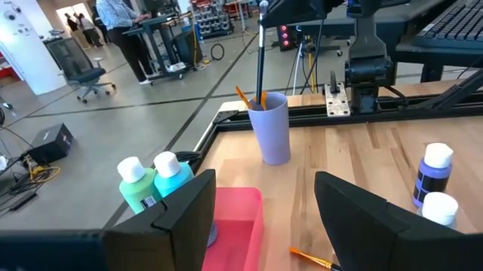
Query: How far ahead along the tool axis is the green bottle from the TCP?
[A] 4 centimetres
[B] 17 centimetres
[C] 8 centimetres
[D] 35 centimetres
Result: B
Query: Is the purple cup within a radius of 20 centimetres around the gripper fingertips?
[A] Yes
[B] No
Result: B
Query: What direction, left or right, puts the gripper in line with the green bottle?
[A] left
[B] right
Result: A
